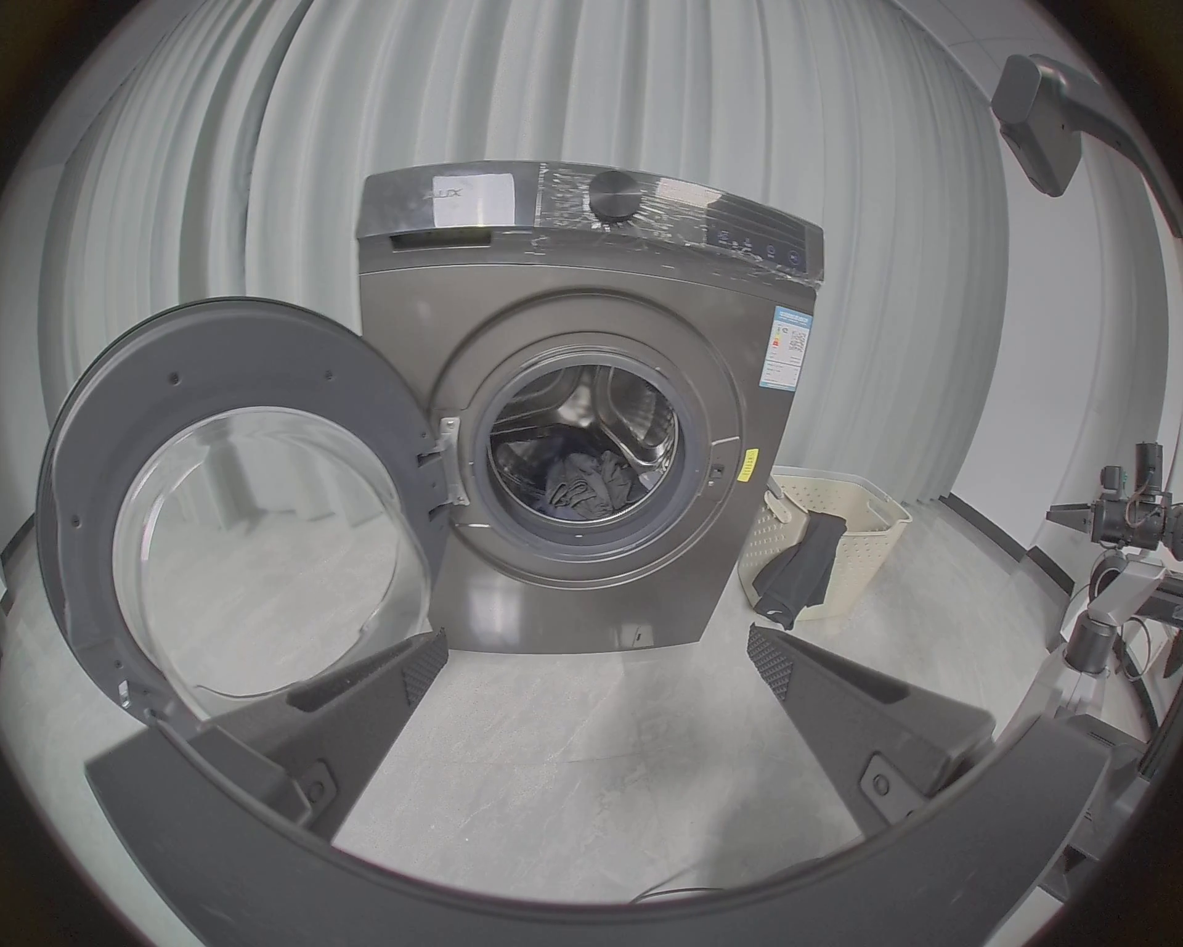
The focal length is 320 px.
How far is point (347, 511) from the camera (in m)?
0.887
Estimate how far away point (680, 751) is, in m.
0.475
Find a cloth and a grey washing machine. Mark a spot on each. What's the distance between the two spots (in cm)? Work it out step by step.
Cloth: pixel (585, 488), depth ~ 60.8 cm
Grey washing machine: pixel (597, 336), depth ~ 36.3 cm
Gap in the image plane ~ 19.2 cm
Depth gap = 60.8 - 36.3 = 24.5 cm
Distance = sqrt(gap in the image plane**2 + depth gap**2) = sqrt(19.2**2 + 24.5**2) = 31.1 cm
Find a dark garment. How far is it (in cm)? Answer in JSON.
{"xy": [795, 583], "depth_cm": 61.3}
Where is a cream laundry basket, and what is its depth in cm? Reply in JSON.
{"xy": [877, 521], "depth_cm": 71.7}
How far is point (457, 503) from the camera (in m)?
0.452
